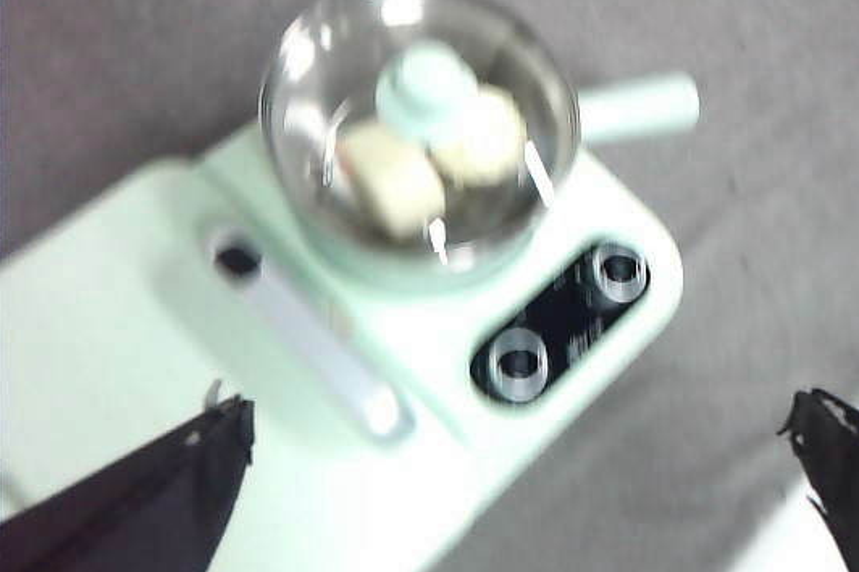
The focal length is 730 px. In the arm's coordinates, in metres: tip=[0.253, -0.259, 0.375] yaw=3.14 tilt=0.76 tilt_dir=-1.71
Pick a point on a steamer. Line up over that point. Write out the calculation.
Steamer: at (423, 120)
Where the gripper would land: (463, 502)
Offset right in the image ≈ -0.026 m
Offset up in the image ≈ 0.160 m
Image right, in the arm's axes = (cos(yaw), sin(yaw)) = (cos(3.14), sin(3.14)) = (-1.000, 0.002)
Image up, in the arm's axes = (-sin(yaw), cos(yaw)) = (-0.002, -1.000)
Move = offset right * image right + offset up * image up = -0.026 * (-1.000, 0.002) + 0.160 * (-0.002, -1.000) = (0.026, -0.160) m
Goal = tip + move = (0.253, -0.259) + (0.026, -0.160) = (0.279, -0.419) m
Length of the move = sqrt(0.026^2 + (-0.160)^2) = 0.162 m
Lined up already (within 0.02 m)? 0.162 >= 0.02, so no
